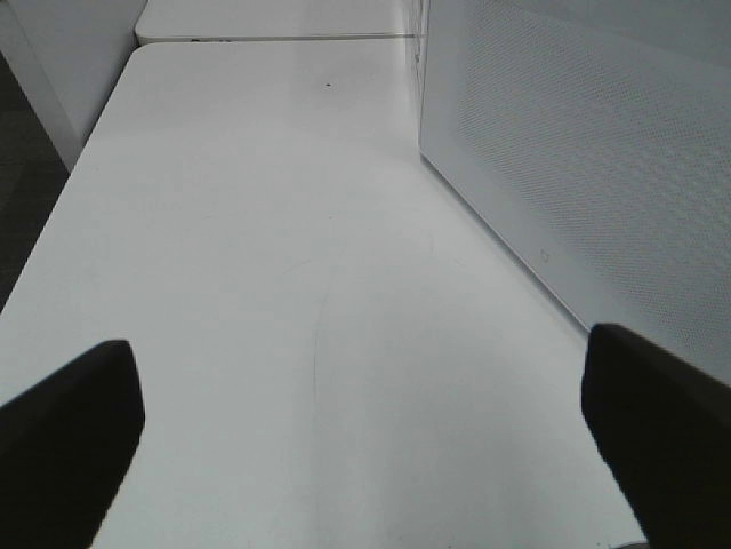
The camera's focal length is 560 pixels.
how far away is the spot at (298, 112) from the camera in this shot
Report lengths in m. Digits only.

0.609

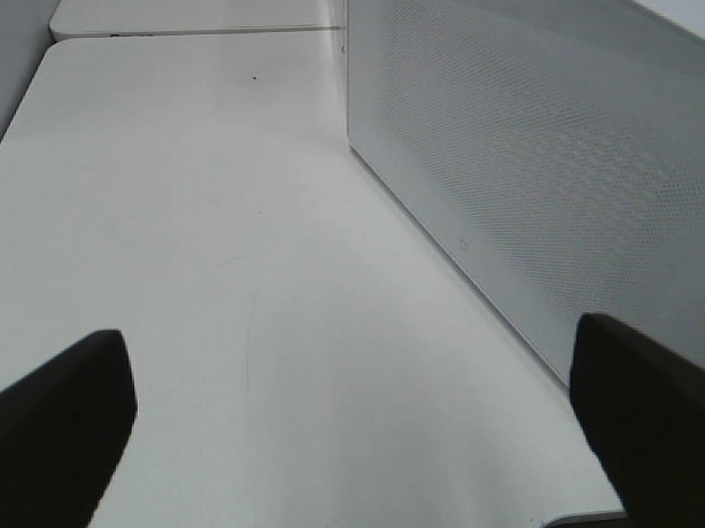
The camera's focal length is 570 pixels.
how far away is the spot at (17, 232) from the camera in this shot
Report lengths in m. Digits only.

0.482

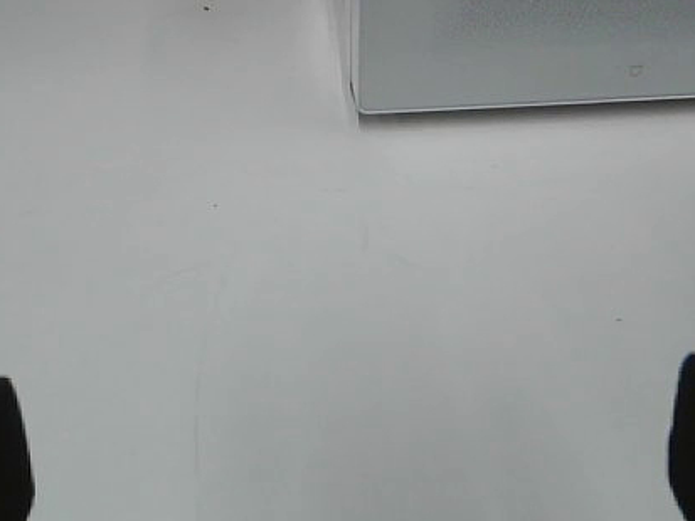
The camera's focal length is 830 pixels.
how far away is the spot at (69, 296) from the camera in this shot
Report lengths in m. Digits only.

0.455

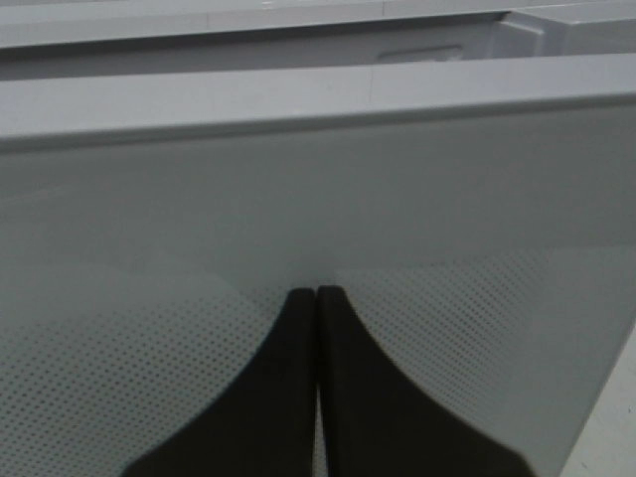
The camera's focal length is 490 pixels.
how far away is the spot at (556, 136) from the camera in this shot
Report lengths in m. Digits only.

0.117

